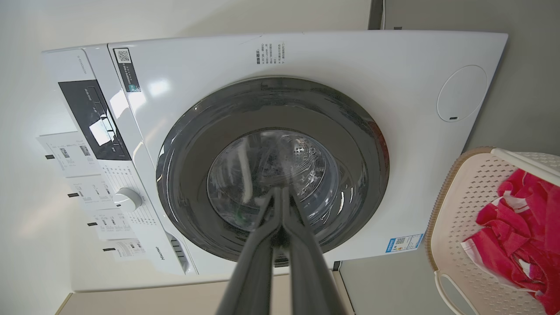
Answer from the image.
| d(the surface at (142, 116), the surface at (334, 100)) | 36 centimeters. |
| point-to-point distance the surface at (189, 165)–the surface at (69, 285) | 136 centimeters. |
| estimated depth of the surface at (189, 165) | 43 centimeters. |
| the surface at (281, 101) z-depth | 38 centimeters. |
| the surface at (299, 143) depth value | 49 centimeters. |
| the surface at (69, 285) z distance from camera | 112 centimeters. |
